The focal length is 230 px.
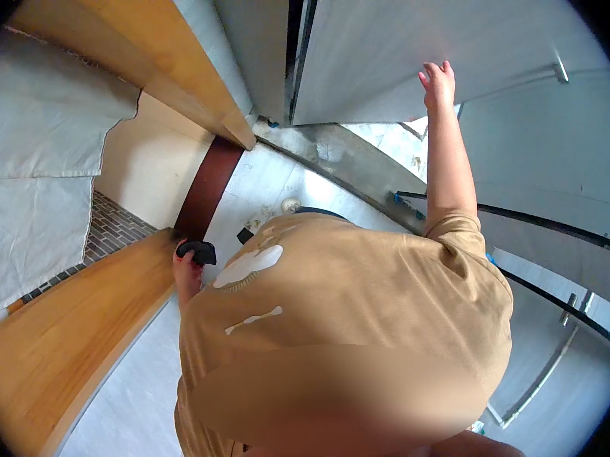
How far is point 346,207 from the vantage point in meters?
1.305

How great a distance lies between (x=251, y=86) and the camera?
728 mm

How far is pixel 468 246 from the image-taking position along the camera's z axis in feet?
0.733

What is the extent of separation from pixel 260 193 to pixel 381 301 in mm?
1153

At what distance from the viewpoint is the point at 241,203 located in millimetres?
1253

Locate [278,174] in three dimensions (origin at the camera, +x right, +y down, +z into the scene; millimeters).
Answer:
(-146, -299, 1255)

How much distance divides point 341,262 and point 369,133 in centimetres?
104.5

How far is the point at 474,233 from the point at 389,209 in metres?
0.974

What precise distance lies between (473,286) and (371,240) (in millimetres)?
117

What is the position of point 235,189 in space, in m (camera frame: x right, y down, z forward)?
(-0.376, -0.212, 1.228)

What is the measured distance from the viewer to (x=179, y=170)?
4.162ft

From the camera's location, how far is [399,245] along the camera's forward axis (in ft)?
0.745

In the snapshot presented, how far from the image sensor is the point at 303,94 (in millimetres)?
577

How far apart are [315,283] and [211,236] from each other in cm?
118.5

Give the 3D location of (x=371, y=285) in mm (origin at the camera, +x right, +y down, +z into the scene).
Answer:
(59, 50, 195)

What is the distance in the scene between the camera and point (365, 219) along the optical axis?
1314 mm

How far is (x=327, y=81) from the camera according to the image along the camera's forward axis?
51.0 centimetres
